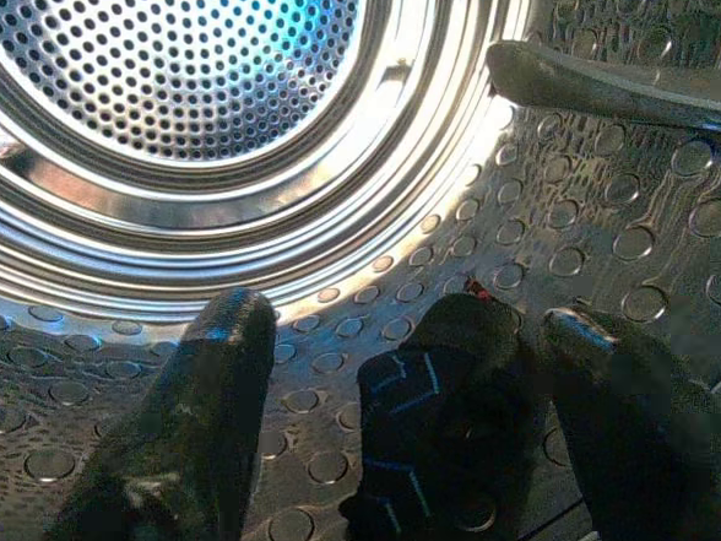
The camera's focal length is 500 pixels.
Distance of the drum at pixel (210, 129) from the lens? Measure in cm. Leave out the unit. 50
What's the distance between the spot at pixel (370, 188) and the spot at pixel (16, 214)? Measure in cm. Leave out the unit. 32
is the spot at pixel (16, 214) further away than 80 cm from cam No
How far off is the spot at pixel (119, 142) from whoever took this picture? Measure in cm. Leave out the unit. 48
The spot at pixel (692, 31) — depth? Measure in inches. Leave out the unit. 12
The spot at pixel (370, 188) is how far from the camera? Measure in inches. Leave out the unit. 20
